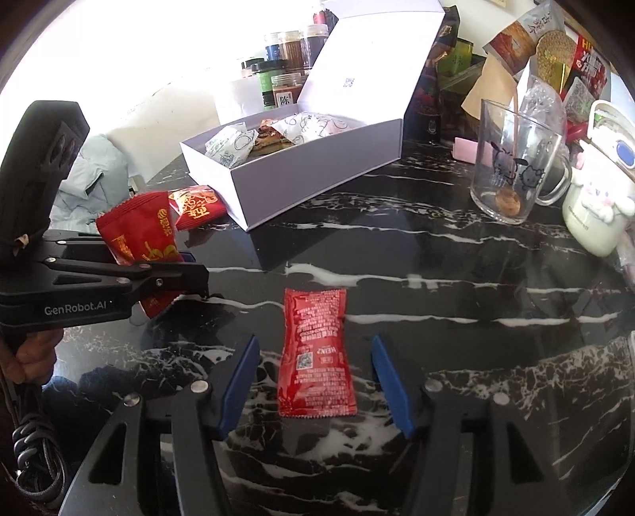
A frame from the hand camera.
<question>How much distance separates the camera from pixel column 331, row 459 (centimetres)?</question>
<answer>Depth: 9.0 centimetres.</answer>
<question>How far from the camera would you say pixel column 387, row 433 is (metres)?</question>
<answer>0.096 metres.</answer>
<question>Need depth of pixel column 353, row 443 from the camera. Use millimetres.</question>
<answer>Estimated at 95 millimetres.</answer>
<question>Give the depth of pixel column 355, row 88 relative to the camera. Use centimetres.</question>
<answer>Somewhere near 27.9 centimetres.</answer>
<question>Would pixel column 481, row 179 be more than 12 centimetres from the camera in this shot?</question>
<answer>Yep.</answer>
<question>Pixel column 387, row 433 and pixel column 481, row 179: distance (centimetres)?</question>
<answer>23.2 centimetres</answer>
